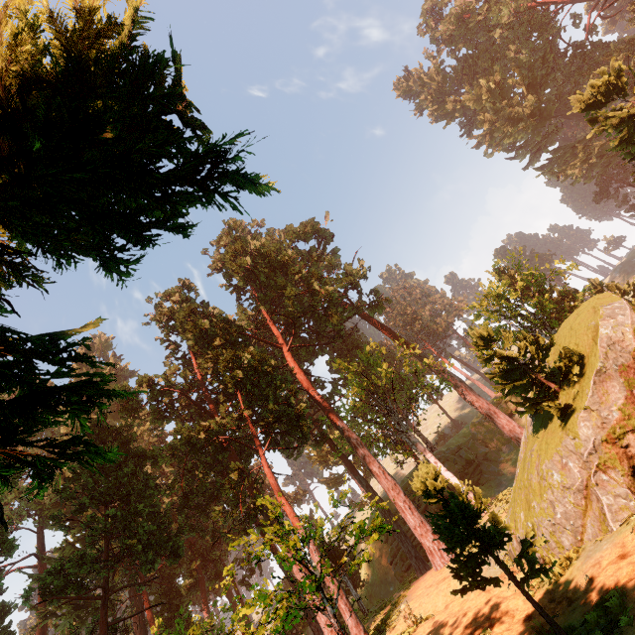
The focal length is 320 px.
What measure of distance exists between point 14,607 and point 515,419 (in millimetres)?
60505

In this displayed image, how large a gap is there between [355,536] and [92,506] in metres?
20.7

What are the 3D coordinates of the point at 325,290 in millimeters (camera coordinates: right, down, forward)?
(813, -2629, 30594)

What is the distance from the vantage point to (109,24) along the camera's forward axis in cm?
235

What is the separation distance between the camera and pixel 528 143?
59844mm

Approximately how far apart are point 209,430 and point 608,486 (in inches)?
827

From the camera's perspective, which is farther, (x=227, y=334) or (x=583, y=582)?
(x=227, y=334)

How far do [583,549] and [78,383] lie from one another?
1206 cm

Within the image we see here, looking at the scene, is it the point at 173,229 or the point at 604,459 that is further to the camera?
the point at 604,459

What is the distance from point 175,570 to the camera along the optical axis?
121 ft

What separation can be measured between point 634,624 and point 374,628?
1758 centimetres

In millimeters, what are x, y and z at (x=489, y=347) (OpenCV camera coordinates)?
(6866, 1207, 12664)

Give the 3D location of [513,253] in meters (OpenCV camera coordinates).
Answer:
(13.34, -4.36, 21.61)

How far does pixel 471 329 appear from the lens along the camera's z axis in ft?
42.8

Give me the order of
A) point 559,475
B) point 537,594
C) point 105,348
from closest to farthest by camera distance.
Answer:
1. point 537,594
2. point 559,475
3. point 105,348

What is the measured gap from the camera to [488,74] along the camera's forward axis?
6225 cm

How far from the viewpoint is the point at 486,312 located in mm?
23172

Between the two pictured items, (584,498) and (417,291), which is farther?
(417,291)

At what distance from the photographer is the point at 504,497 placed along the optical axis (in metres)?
21.1

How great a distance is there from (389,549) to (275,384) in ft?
88.7

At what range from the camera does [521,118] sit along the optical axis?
54.7 m

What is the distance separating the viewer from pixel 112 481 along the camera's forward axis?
68.6ft

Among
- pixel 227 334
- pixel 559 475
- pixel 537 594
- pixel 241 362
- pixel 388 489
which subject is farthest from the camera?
pixel 227 334
